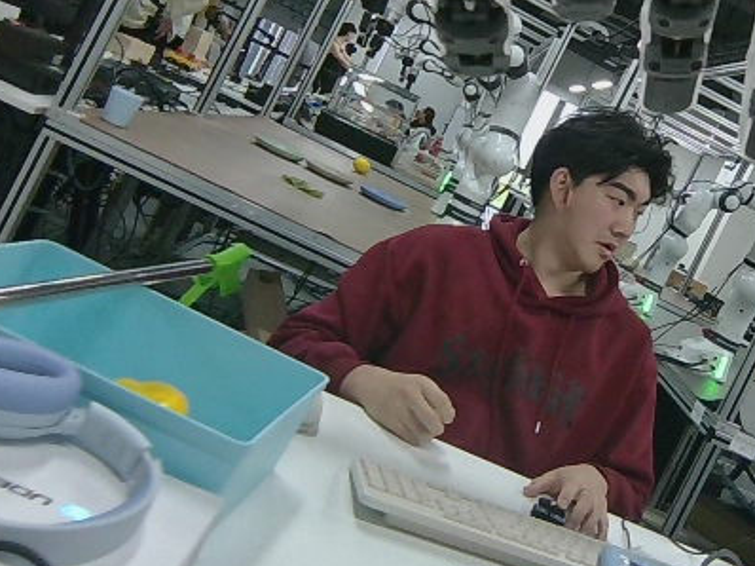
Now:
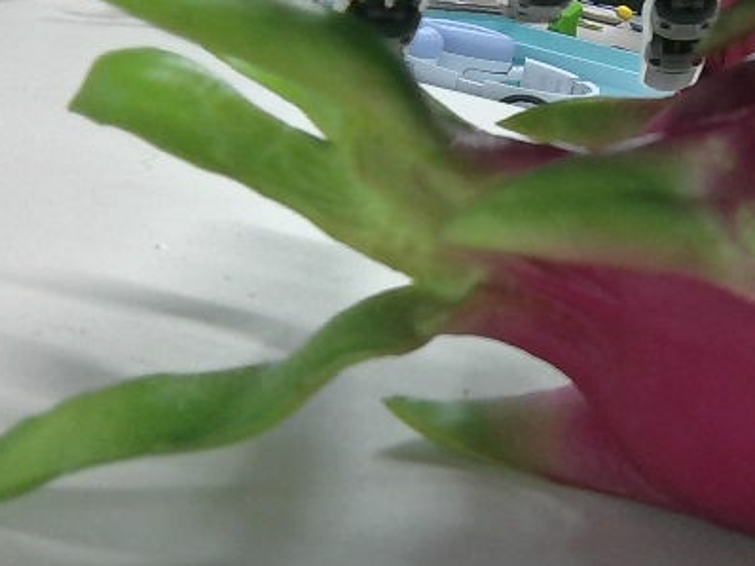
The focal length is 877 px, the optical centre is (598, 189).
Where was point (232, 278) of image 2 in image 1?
out of view
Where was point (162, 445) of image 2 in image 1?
out of view
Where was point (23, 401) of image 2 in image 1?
out of view
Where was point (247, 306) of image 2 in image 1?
out of view
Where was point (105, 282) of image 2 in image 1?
out of view
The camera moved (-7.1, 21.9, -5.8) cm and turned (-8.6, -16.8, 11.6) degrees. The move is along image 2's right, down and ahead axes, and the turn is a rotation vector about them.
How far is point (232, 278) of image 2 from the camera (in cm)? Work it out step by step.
Match in image 1: out of view, so can't triangulate
Depth ≈ 24.0 cm
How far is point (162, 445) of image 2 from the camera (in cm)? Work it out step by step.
Match in image 1: out of view, so can't triangulate
Depth ≈ 15.5 cm
